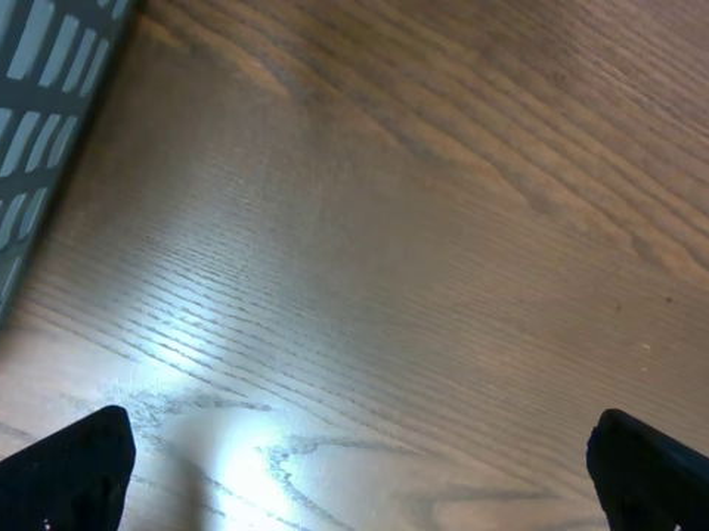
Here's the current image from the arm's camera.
Input: How long would a straight line from pixel (618,342) to pixel (240,393) be, in m?
Output: Approx. 0.260 m.
Input: which is nearer, pixel (37,345) or pixel (28,151)
Output: Pixel (28,151).
Input: Could you check if pixel (149,503) is closer to the camera than 0.7 m?
Output: Yes.
Input: Using depth, how far is pixel (28,151) from pixel (37,345), in m?
Output: Approx. 0.128 m.
Input: What's the distance from my viewpoint to pixel (618,342), in m?
Output: Approx. 0.332 m.
Input: what depth is pixel (307,191) at
Measure in m.
Output: Approx. 0.286 m.
Input: What depth would a depth sensor at the camera report for pixel (240,393), in m?
Output: Approx. 0.306 m.
Input: Depth to pixel (437,289), please. Measure in m.
Output: Approx. 0.308 m.
